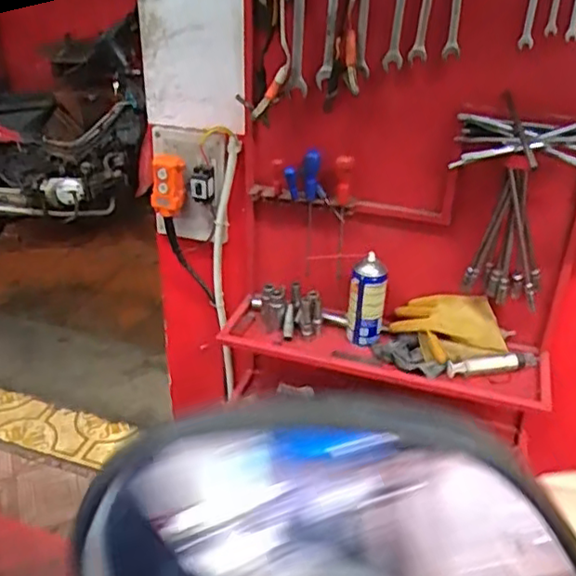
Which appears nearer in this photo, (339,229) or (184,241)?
(339,229)

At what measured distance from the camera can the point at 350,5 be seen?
0.93 meters

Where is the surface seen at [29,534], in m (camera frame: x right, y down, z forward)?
(-0.784, 0.746, 1.955)

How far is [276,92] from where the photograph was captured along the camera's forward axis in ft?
3.35

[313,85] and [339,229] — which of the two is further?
[339,229]

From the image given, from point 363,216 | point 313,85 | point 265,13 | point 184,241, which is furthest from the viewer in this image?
point 184,241

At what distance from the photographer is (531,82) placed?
0.97m

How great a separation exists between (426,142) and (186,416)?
0.72 metres

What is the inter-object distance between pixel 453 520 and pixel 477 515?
2.4 cm

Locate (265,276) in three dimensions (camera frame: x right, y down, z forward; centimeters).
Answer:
(-4.8, -2.5, 134.8)

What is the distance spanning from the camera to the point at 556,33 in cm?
90.9

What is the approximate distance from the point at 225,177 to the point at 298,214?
15.1 centimetres

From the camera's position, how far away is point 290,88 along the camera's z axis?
3.377ft

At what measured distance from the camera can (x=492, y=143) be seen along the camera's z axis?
3.046 ft

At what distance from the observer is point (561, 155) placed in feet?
3.07

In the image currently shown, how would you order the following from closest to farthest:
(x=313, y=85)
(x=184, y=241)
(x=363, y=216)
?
1. (x=313, y=85)
2. (x=363, y=216)
3. (x=184, y=241)

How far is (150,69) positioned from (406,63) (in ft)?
1.35

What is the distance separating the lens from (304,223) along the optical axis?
1180 mm

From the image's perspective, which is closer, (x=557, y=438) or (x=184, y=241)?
(x=557, y=438)

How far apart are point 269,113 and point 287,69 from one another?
0.08 m

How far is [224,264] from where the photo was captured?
51.60 inches

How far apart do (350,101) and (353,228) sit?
22.6 centimetres

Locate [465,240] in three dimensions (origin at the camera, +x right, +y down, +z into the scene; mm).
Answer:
(306, -83, 1093)
